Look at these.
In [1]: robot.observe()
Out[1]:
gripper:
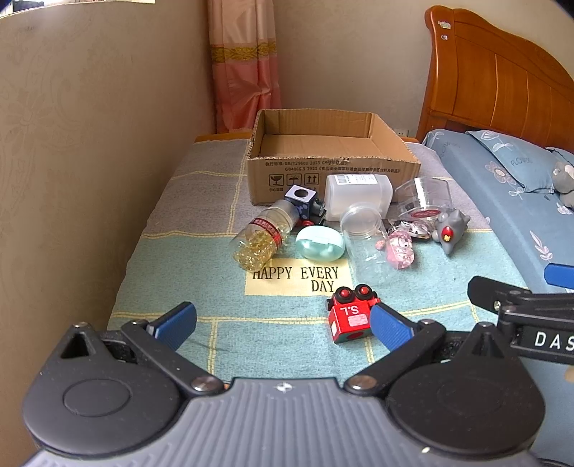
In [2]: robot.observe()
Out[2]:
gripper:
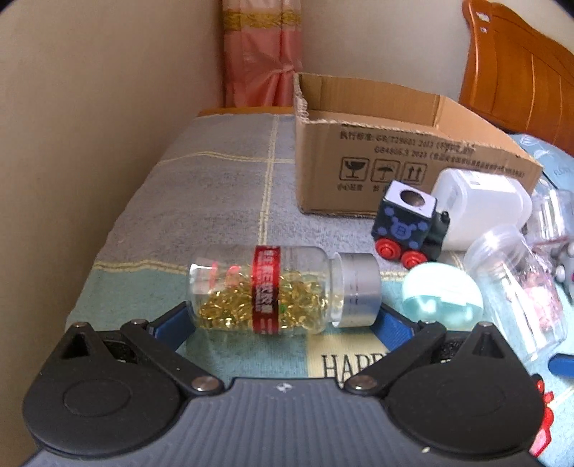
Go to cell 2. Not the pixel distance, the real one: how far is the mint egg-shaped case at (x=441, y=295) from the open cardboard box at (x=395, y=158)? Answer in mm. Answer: distance from the mint egg-shaped case at (x=441, y=295) to the open cardboard box at (x=395, y=158) is roughly 98 mm
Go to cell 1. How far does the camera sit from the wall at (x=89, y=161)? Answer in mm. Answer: The picture puts the wall at (x=89, y=161) at a depth of 294 mm.
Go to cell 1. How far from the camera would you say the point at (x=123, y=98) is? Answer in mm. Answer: The scene depth at the point at (x=123, y=98) is 349 mm.
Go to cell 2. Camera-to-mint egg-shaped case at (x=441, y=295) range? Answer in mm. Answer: The picture puts the mint egg-shaped case at (x=441, y=295) at a depth of 134 mm.
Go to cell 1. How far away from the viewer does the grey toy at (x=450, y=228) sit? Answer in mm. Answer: The distance from the camera to the grey toy at (x=450, y=228) is 297 mm.
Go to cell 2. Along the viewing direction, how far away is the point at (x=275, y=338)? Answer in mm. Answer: Judging by eye, the point at (x=275, y=338) is 141 mm from the camera.
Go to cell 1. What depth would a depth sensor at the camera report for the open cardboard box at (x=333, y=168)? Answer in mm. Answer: Judging by eye, the open cardboard box at (x=333, y=168) is 347 mm from the camera.
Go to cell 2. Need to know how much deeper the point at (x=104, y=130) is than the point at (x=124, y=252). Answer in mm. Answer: Along the optical axis, the point at (x=104, y=130) lies beyond the point at (x=124, y=252) by 68 mm.
